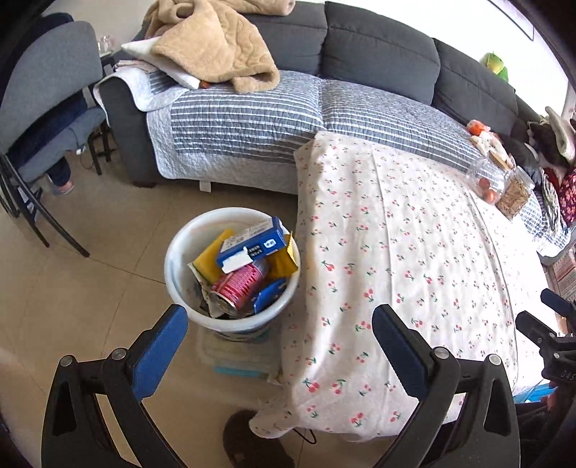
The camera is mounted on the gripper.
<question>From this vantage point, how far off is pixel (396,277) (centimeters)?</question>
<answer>Depth: 26.8 centimeters.</answer>
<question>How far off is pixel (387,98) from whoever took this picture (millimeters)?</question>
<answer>665 millimeters.</answer>
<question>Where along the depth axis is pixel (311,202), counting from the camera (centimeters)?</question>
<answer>It's about 35.8 centimeters away.</answer>
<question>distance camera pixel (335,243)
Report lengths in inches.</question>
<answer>The depth is 12.1 inches.</answer>
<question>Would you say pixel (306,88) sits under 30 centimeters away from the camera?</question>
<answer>no</answer>
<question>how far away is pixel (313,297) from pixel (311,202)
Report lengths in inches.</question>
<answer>Around 6.6 inches.</answer>
